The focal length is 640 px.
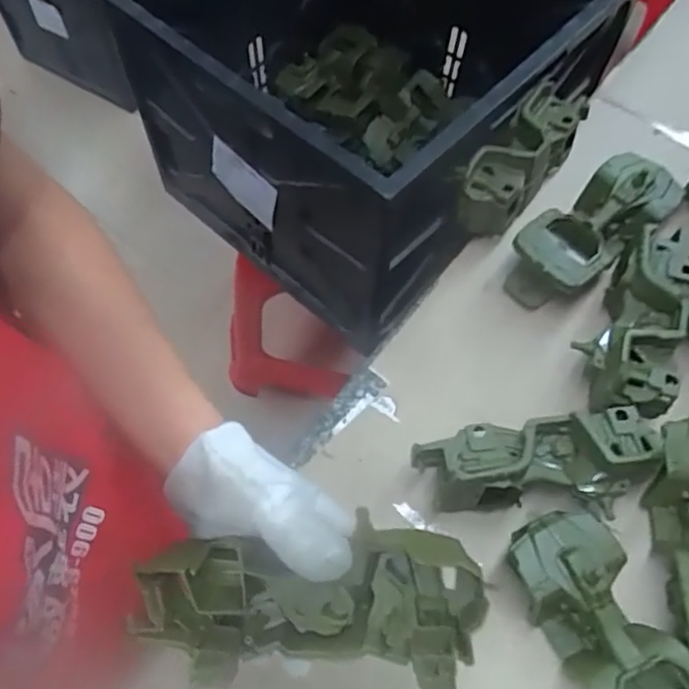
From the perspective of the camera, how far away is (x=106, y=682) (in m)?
0.349

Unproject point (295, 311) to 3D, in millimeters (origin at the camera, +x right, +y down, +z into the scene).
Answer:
(-93, -57, 1152)

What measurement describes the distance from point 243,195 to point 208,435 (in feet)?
1.666

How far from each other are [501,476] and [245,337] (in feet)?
2.652

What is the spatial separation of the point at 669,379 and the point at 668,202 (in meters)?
0.197

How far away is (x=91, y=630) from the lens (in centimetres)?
35.1

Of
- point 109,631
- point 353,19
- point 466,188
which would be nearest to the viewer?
point 109,631

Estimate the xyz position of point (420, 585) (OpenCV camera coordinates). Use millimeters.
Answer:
(38, 125, 331)

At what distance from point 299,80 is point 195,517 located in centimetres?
82.6

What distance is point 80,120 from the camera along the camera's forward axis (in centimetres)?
164.1

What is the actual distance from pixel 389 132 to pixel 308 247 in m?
0.277

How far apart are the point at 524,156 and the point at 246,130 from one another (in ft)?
0.921

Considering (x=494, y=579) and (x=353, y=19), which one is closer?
(x=494, y=579)

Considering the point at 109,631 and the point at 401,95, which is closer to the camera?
the point at 109,631

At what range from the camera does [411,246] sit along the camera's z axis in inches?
27.70

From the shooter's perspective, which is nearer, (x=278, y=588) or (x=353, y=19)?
(x=278, y=588)

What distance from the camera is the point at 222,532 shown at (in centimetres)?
34.0

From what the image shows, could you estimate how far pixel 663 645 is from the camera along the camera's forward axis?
47.2 centimetres

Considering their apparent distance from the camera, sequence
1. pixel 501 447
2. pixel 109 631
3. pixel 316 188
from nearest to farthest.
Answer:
pixel 109 631 < pixel 501 447 < pixel 316 188

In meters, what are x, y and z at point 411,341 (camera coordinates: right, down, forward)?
(0.063, -0.002, 0.636)

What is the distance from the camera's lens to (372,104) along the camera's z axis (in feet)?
3.195

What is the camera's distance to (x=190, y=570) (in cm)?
32.8

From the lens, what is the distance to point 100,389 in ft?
1.149
